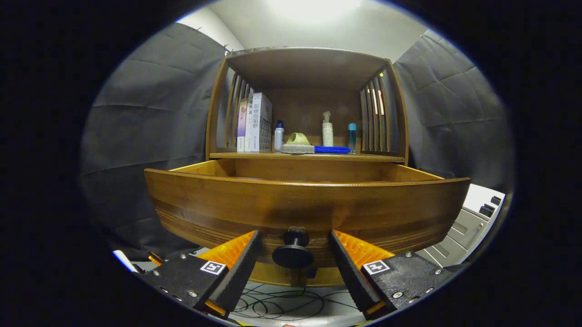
Query: Distance of the blue cloth @ column 332, row 149 from the lens in cm?
Result: 50.6cm
Query: Distance of the wooden drawer @ column 300, row 200 from the lens in cm?
Result: 13.0cm
Query: At what distance from the camera does the countertop shelf @ column 382, row 157 appear in cm?
Result: 32.7cm
